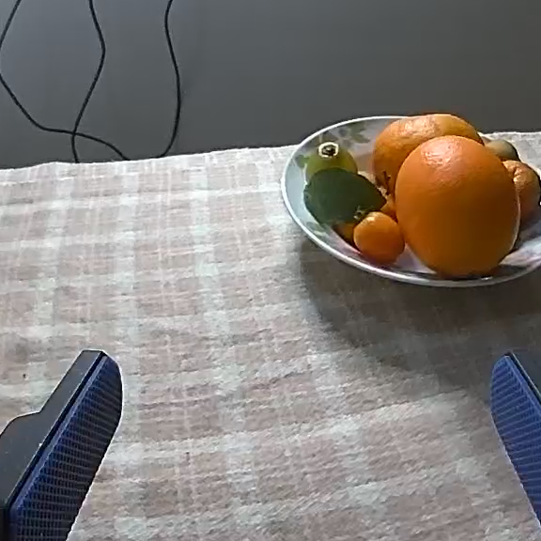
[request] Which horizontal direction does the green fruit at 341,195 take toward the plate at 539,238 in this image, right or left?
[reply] right
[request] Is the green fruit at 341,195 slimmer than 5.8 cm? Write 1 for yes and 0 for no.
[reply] 1
